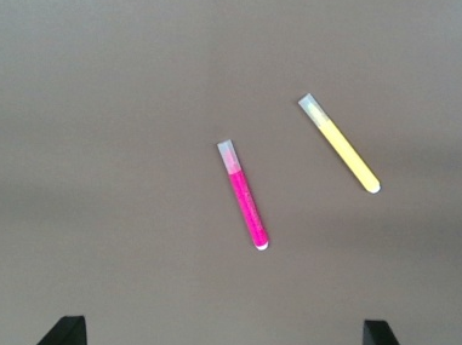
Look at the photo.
Operator: If this photo were printed on thin paper and viewed through the back against a light, would the magenta-pink pen seen at x=237, y=176 appear to the left or right of the yellow pen seen at x=309, y=104?
Robot: right
Operator: If you average the pixel positions of the magenta-pink pen seen at x=237, y=176 and the yellow pen seen at x=309, y=104, is the result to the right or left of the magenta-pink pen seen at x=237, y=176?
Robot: right
Operator: Plotting raw top-origin pixel (x, y) centers on a standard y-up chart, which point sits nearer the chart's bottom, the magenta-pink pen seen at x=237, y=176 or the yellow pen seen at x=309, y=104?
Robot: the yellow pen
